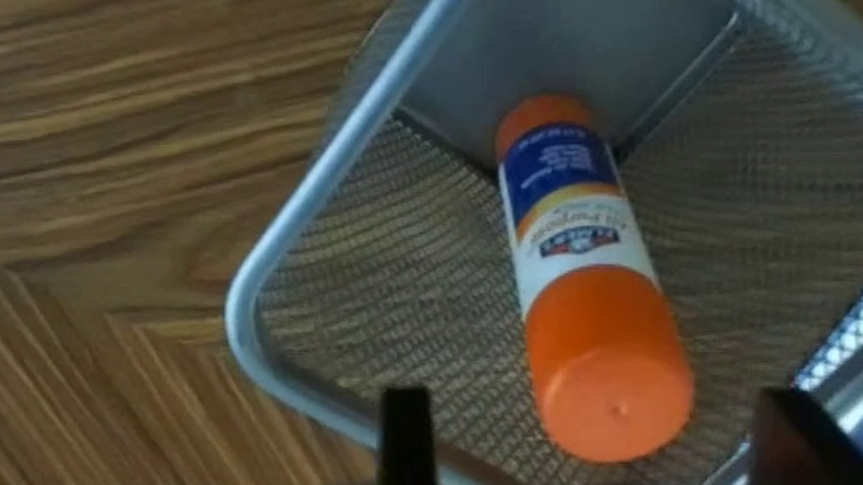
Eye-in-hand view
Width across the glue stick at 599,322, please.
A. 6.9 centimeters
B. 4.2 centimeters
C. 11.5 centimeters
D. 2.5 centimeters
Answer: D. 2.5 centimeters
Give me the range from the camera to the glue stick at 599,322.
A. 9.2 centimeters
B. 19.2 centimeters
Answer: B. 19.2 centimeters
